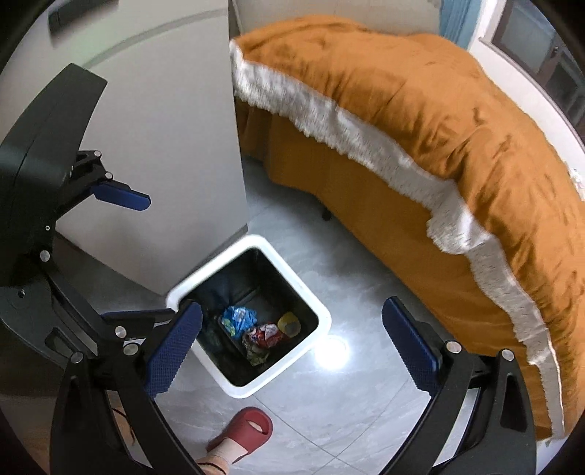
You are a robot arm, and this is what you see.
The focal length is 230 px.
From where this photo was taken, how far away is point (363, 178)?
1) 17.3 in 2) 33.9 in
1
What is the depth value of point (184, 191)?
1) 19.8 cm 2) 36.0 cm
2
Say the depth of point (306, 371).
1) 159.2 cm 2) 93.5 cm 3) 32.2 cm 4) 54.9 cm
4
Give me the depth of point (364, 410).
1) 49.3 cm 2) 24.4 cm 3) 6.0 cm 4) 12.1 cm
1
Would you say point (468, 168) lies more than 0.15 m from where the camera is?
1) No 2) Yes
2
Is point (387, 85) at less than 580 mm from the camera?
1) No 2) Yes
2
